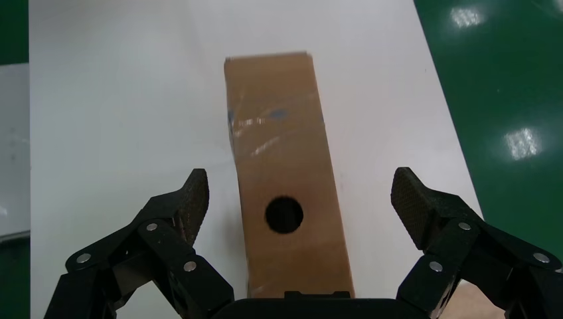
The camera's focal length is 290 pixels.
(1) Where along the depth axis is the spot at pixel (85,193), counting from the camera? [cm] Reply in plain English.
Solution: Close to 35.7 cm.
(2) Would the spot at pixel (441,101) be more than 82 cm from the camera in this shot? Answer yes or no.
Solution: No.
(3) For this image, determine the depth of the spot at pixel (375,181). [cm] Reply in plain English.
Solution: Around 38.7 cm.
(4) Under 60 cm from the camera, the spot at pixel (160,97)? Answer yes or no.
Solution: Yes.
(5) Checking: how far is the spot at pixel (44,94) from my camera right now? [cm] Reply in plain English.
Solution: About 38.0 cm.
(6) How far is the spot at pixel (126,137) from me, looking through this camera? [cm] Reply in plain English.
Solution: Roughly 37.4 cm from the viewpoint.
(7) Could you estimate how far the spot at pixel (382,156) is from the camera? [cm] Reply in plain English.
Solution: That's 39.5 cm.
